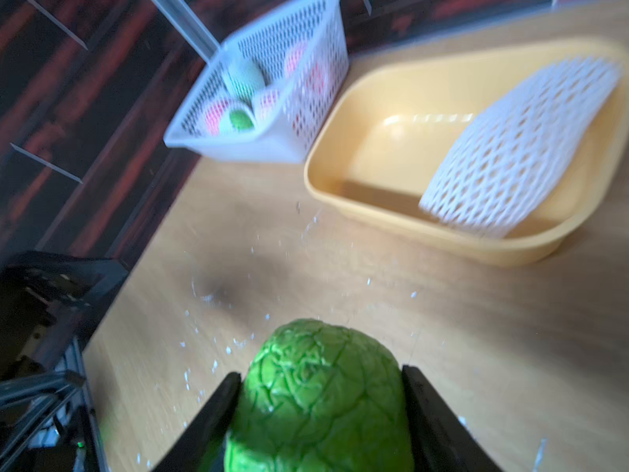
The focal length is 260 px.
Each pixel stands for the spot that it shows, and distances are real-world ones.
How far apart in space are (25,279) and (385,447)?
0.293m

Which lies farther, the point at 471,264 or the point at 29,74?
the point at 29,74

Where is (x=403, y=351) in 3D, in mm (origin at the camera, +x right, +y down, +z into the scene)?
(77, 93, 228)

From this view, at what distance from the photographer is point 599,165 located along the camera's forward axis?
6.23 inches

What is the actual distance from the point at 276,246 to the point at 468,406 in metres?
0.267

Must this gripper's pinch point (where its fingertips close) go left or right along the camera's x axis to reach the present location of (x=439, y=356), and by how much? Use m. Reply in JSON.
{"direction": "right", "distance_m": 0.100}

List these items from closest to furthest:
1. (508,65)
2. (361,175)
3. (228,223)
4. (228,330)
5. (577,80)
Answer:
(577,80) < (508,65) < (361,175) < (228,330) < (228,223)

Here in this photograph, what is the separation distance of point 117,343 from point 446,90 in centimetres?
66.9

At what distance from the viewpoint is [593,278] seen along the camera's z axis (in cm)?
18.1

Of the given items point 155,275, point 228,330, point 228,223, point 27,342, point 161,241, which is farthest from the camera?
point 161,241

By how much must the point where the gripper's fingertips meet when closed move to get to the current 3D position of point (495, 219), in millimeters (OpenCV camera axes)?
(131, -61, 96)

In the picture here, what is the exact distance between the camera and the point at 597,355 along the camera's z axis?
0.543 feet

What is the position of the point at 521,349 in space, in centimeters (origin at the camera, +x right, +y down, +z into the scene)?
(14.6, 7.5, 18.7)

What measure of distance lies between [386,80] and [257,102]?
0.216 m

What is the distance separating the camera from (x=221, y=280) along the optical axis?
41.2 centimetres

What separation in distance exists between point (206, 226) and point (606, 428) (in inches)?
21.01

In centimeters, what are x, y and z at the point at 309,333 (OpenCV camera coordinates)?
(-0.2, 2.9, 8.6)

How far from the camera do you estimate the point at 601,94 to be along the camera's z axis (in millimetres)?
168

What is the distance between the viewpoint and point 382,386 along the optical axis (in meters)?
0.076

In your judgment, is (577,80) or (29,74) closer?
(577,80)

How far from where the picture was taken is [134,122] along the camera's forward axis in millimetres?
623

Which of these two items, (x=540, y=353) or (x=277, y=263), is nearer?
(x=540, y=353)

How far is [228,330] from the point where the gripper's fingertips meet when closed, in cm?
29.6

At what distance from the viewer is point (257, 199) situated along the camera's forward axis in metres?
0.450

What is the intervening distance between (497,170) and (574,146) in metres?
0.046

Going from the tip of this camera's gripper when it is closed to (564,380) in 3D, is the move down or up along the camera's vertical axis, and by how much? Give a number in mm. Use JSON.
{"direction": "down", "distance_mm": 36}

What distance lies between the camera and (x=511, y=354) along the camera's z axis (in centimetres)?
18.8
